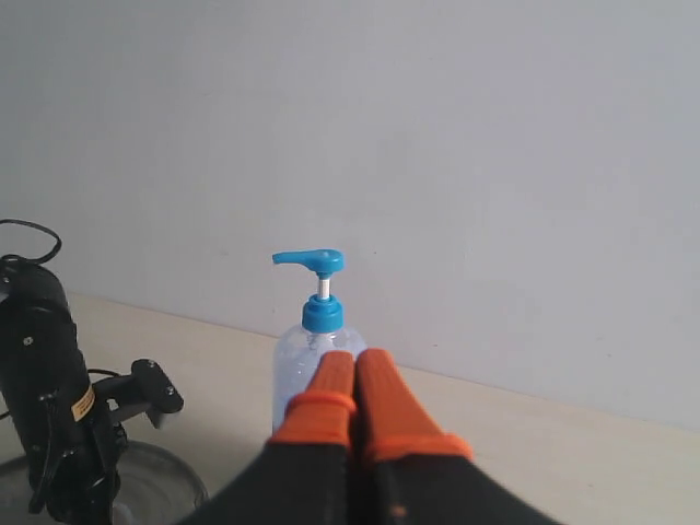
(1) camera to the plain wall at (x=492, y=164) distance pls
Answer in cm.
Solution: It's roughly 62.9 centimeters from the lens.
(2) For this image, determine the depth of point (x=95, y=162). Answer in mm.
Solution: 839 millimeters from the camera.
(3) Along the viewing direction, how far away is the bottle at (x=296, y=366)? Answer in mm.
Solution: The camera is 458 millimeters from the bottle at (x=296, y=366).
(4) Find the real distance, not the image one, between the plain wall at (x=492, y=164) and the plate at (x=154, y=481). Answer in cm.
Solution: Estimated: 49.8 centimeters.
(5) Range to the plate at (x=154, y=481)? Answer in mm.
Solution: That's 546 millimeters.
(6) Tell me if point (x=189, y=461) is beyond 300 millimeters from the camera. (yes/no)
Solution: yes
